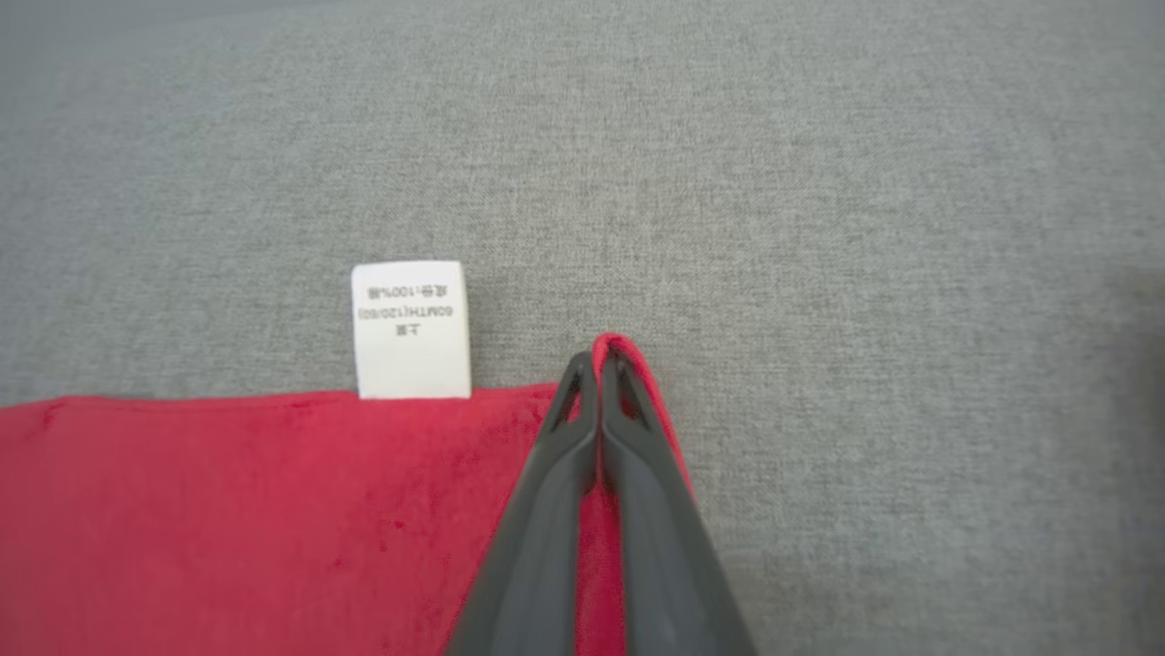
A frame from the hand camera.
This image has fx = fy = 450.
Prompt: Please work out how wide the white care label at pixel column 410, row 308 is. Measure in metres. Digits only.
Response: 0.026

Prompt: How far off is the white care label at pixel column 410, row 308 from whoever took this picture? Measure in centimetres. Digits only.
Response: 10.0

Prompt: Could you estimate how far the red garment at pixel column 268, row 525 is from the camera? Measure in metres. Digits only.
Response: 0.100

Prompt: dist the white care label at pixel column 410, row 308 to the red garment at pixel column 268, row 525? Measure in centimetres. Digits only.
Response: 6.0

